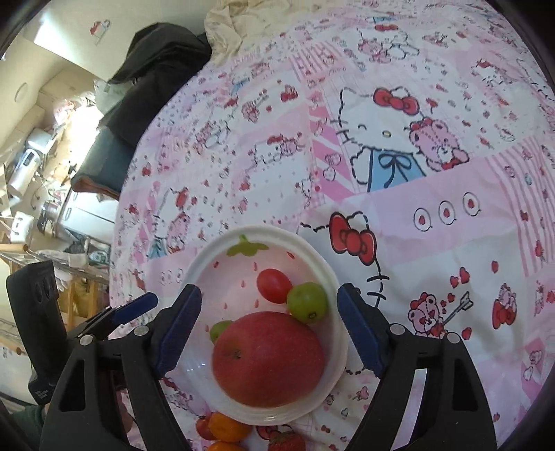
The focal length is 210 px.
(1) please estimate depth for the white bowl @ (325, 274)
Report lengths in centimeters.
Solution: 15.7 centimeters
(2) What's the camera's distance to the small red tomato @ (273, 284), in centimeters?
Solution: 18.0 centimeters
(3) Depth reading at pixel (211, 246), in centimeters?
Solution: 23.3 centimeters
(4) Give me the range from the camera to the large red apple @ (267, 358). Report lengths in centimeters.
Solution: 11.6 centimeters
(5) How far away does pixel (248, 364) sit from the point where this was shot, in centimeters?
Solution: 11.6 centimeters
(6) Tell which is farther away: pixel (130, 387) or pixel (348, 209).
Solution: pixel (348, 209)
